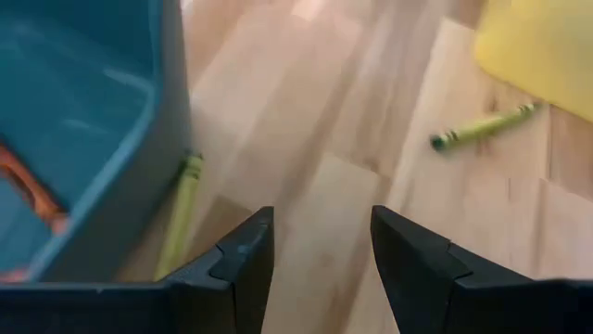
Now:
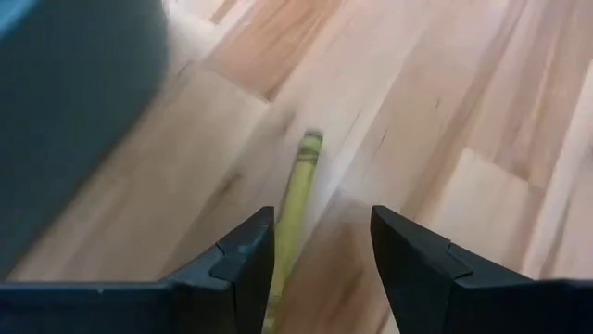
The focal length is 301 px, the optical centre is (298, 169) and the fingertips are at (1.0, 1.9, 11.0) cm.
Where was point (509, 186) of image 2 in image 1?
[361, 177]
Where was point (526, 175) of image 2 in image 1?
[375, 169]
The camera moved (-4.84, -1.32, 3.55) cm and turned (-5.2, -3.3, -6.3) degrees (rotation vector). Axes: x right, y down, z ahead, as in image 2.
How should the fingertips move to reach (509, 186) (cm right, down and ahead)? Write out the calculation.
Match in image 1: (361, 177)
Lens distortion: small
Without the rotation = (361, 177) rotated by (5.2, 3.3, 6.3) degrees = (380, 158)
Shift in x = 380 - 509 = -129 px
Pixels from centre = 380 - 298 = 82 px
Depth = (focal length · move right - pixels from centre · move ahead) / shift = (301 · (-4.84) - 82 · 3.55) / (-129) = (-1456.84 - 291.1) / (-129) = -1747.94 / (-129) = 13.5 cm
Right of the camera = (x - centre x) · depth / focal length = (509 - 298) · 13.5 / 301 = 9.5 cm
Down from the camera = (y - centre y) · depth / focal length = (186 - 169) · 13.5 / 301 = 0.8 cm
Offset = (right, down, depth) - fingertips = (9.5, 0.8, 13.5) - (1.0, 1.9, 11.0) = (8.5, -1.1, 2.5) cm
If I closed now, would that point be between the fingertips? no
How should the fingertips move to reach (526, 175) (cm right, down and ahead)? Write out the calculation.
Match in image 1: (375, 169)
Lens distortion: small
Without the rotation = (375, 169) rotated by (5.2, 3.3, 6.3) degrees = (395, 151)
Shift in x = 395 - 526 = -131 px
Pixels from centre = 395 - 298 = 97 px
Depth = (focal length · move right - pixels from centre · move ahead) / shift = (301 · (-4.84) - 97 · 3.55) / (-131) = (-1456.84 - 344.35) / (-131) = -1801.19 / (-131) = 13.7 cm
Right of the camera = (x - centre x) · depth / focal length = (526 - 298) · 13.7 / 301 = 10.4 cm
Down from the camera = (y - centre y) · depth / focal length = (175 - 169) · 13.7 / 301 = 0.3 cm
Offset = (right, down, depth) - fingertips = (10.4, 0.3, 13.7) - (1.0, 1.9, 11.0) = (9.4, -1.6, 2.7) cm
If I closed now, would that point be between the fingertips? no
